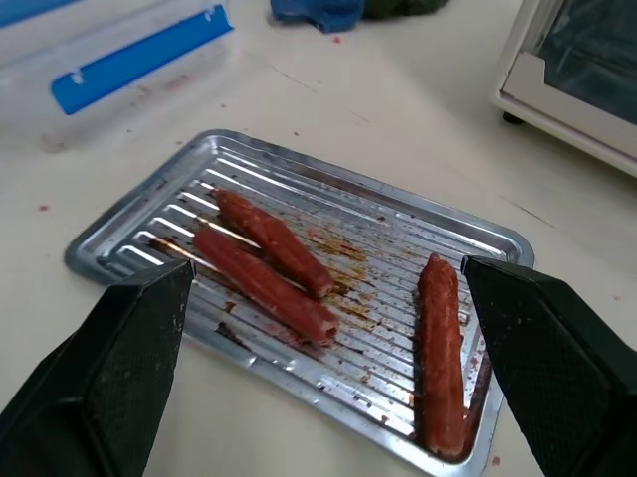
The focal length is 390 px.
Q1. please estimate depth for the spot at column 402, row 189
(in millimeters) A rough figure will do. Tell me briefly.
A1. About 265 mm.

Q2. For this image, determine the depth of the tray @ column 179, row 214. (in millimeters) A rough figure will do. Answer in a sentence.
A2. It's 255 mm away.

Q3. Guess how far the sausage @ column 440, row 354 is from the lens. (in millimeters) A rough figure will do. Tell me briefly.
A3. Around 177 mm.

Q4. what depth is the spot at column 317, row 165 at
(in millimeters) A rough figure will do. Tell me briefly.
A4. 281 mm.

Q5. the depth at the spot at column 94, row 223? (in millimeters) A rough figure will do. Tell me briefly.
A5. Maybe 240 mm.

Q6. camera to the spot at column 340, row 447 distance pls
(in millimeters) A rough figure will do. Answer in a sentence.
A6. It's roughly 180 mm from the lens.

